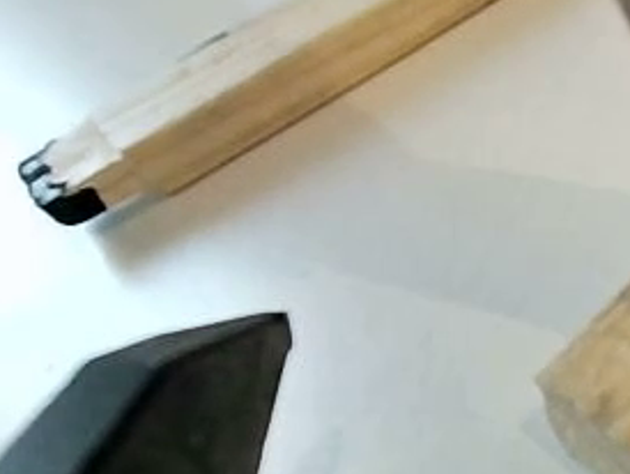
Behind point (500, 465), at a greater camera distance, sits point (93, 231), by 12cm.
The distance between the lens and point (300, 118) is 24cm.
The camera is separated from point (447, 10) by 23cm.
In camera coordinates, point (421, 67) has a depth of 22cm.
